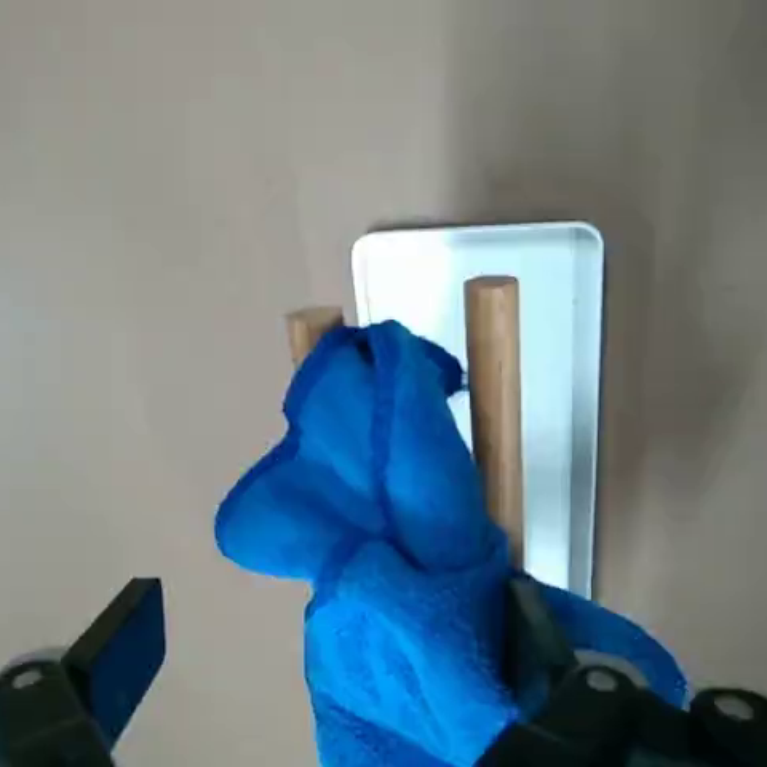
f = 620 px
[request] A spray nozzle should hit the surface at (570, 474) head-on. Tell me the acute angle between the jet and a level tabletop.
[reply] about 87 deg
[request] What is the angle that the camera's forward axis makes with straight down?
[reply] about 30 deg
